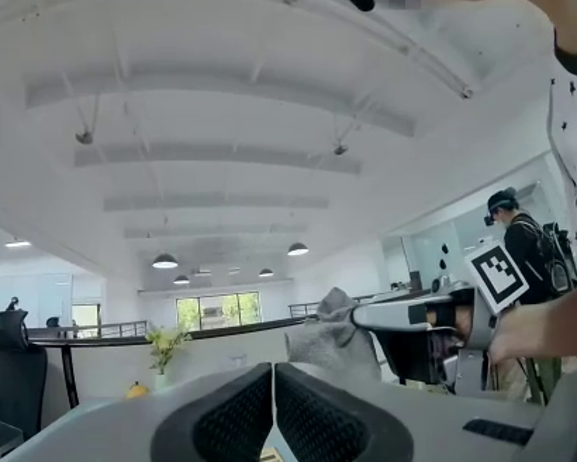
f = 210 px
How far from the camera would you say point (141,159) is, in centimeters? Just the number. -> 299.7
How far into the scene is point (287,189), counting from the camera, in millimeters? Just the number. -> 4955
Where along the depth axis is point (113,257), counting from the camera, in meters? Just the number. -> 3.895
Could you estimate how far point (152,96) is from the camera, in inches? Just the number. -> 86.4
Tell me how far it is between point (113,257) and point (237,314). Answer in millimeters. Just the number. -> 3651
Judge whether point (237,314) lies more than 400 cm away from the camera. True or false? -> true
